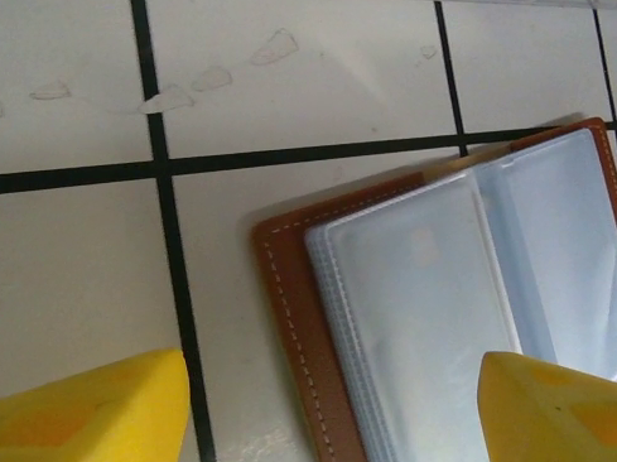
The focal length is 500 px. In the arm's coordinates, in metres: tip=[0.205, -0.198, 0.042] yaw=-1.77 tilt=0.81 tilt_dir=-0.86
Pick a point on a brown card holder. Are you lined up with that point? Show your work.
Brown card holder: pixel (278, 237)
Spot straight below the gripper: (255, 350)
Error right in the image ≈ 0.004 m
Error up in the image ≈ 0.027 m
Image right, in the arm's axes = (cos(yaw), sin(yaw)) = (cos(-1.77), sin(-1.77)) = (-0.198, -0.980)
Image up, in the arm's axes = (-sin(yaw), cos(yaw)) = (0.980, -0.198)
Move = error right · image right + error up · image up = 0.004 · (-0.198, -0.980) + 0.027 · (0.980, -0.198) = (0.026, -0.009) m
Target = tip + move = (0.205, -0.198) + (0.026, -0.009) = (0.231, -0.207) m
Length of the move = √(0.026² + (-0.009)²) = 0.028 m
Lined up (within 0.02 m)? 0.028 ≥ 0.02, so no
